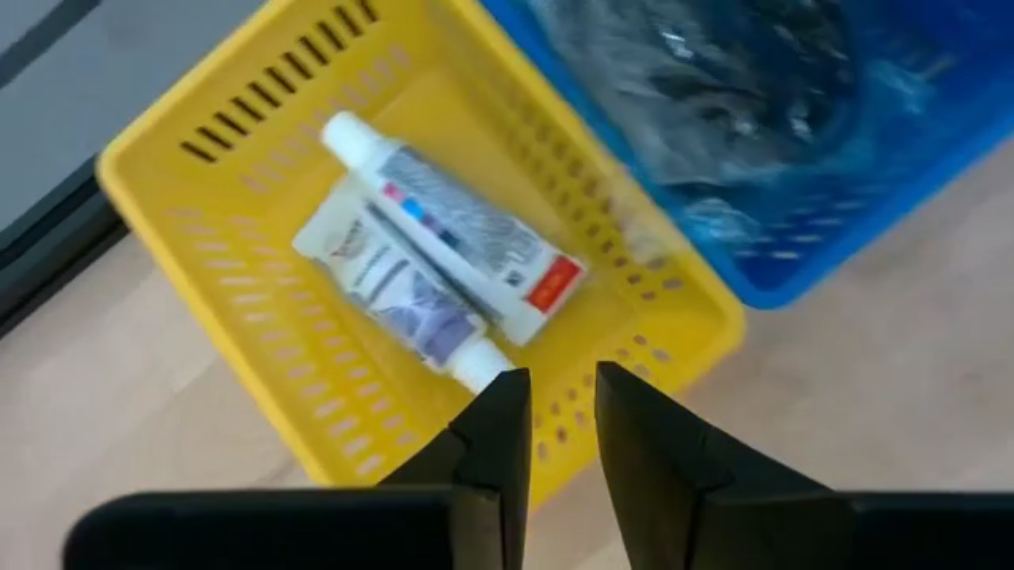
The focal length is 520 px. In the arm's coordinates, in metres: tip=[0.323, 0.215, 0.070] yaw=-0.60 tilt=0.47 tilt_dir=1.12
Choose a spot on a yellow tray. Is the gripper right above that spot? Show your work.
Yellow tray: at (238, 364)
Where the gripper would land: (556, 367)
Offset right in the image ≈ -0.087 m
Offset up in the image ≈ 0.003 m
Image right, in the arm's axes = (cos(yaw), sin(yaw)) = (cos(-0.60), sin(-0.60)) = (0.825, -0.565)
Image up, in the arm's axes = (-sin(yaw), cos(yaw)) = (0.565, 0.825)
Move = offset right * image right + offset up * image up = -0.087 * (0.825, -0.565) + 0.003 * (0.565, 0.825) = (-0.070, 0.052) m
New position = tip + move = (0.323, 0.215) + (-0.070, 0.052) = (0.253, 0.267) m
Length of the move = sqrt((-0.070)^2 + 0.052^2) = 0.087 m
Lined up (within 0.02 m)? 0.087 >= 0.02, so no
